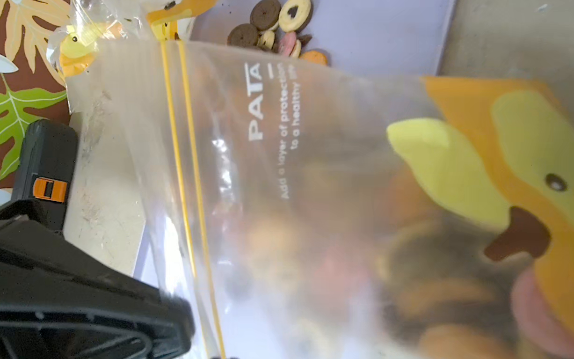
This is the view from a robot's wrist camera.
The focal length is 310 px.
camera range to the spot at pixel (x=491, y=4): 21.8 cm
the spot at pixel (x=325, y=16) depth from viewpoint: 27.9 cm
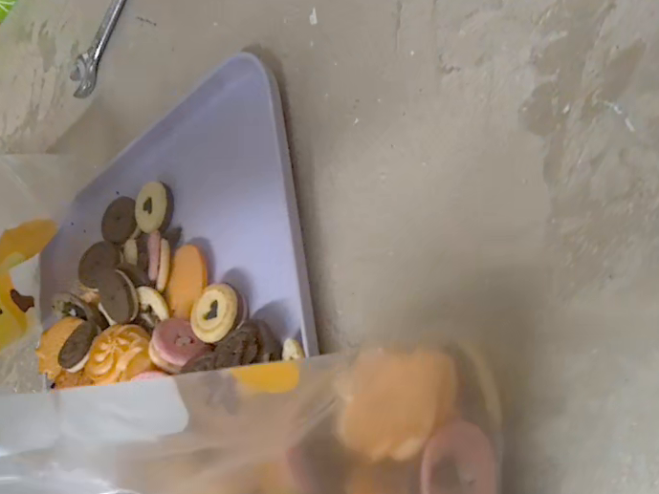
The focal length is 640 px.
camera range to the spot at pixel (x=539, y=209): 24.3 cm
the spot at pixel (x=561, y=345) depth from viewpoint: 22.8 cm
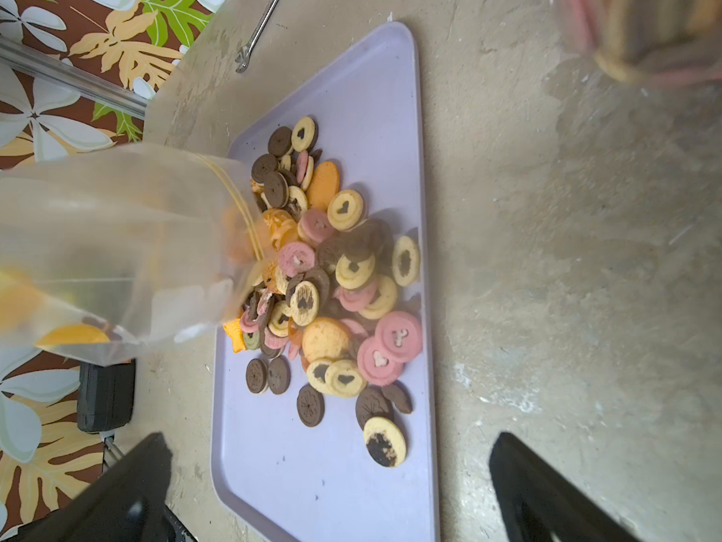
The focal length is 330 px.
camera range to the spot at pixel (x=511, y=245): 19.2 cm
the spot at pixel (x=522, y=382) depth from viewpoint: 18.3 cm
